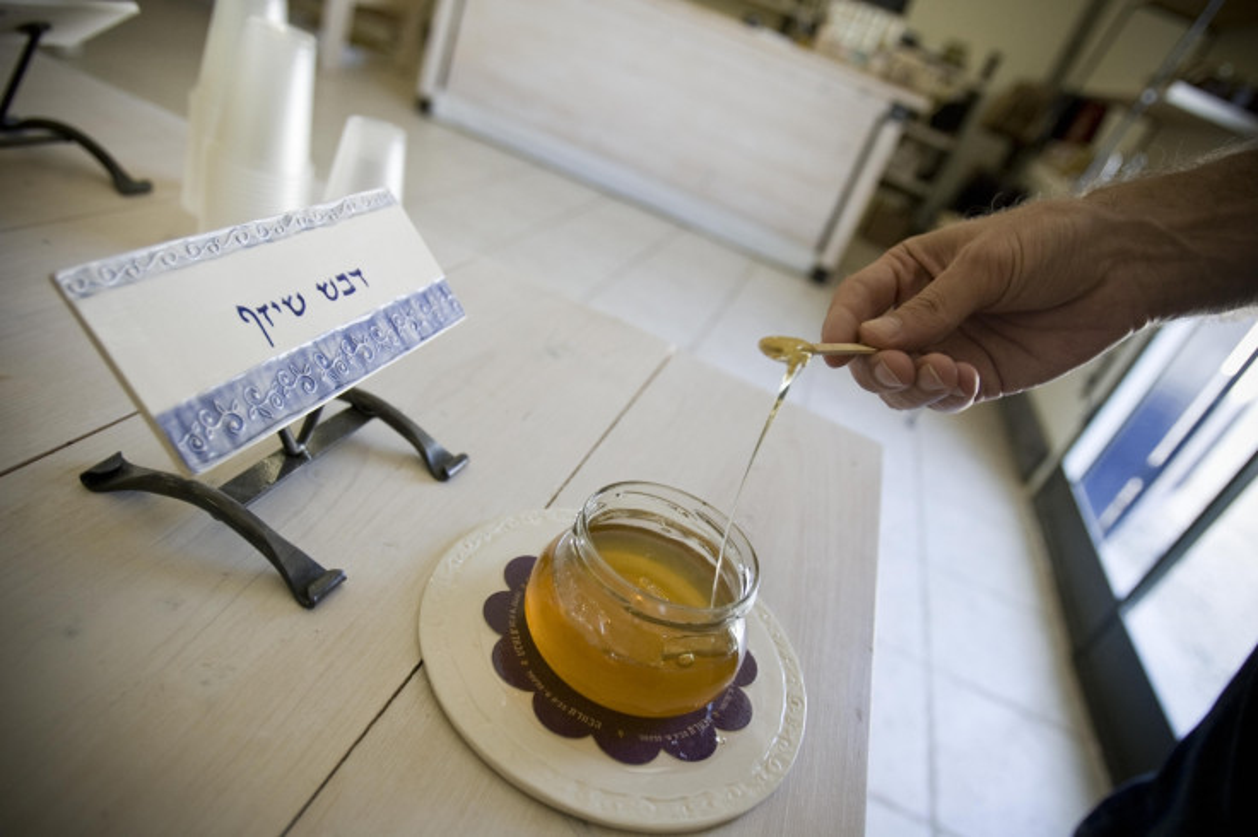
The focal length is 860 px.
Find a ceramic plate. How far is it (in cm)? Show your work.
Position in the image: (583, 759)
Edges: (419, 619), (771, 790)
Size in the image = sqrt((771 - 419)**2 + (790 - 619)**2) = 391 px
True size ~ 18.5 cm
Distance = focal length * true size / size in the image = 860 * 18.5 / 391 = 40.7 cm
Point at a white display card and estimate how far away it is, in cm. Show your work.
Position in the image: (262, 320)
Edges: (108, 361), (440, 272)
Size in the image = sqrt((440 - 108)**2 + (361 - 272)**2) = 344 px
True size ~ 16.2 cm
Distance = focal length * true size / size in the image = 860 * 16.2 / 344 = 40.5 cm
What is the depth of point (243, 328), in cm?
39.8
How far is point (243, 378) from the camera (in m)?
0.39
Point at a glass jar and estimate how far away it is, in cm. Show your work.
Position in the image: (643, 600)
Edges: (634, 714), (652, 484)
Size in the image = sqrt((652 - 634)**2 + (714 - 484)**2) = 231 px
True size ~ 10.9 cm
Distance = focal length * true size / size in the image = 860 * 10.9 / 231 = 40.6 cm
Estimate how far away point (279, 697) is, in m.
0.38
